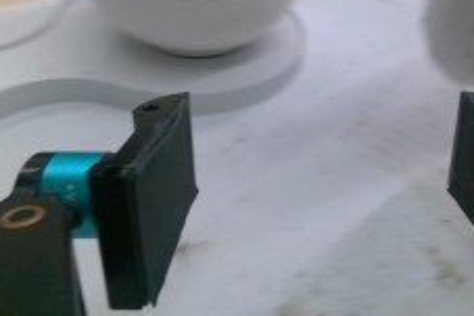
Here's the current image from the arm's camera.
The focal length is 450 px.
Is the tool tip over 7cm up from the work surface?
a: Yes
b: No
a
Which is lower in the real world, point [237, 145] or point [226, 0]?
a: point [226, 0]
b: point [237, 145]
b
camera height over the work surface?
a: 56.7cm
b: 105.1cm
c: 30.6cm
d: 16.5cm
d
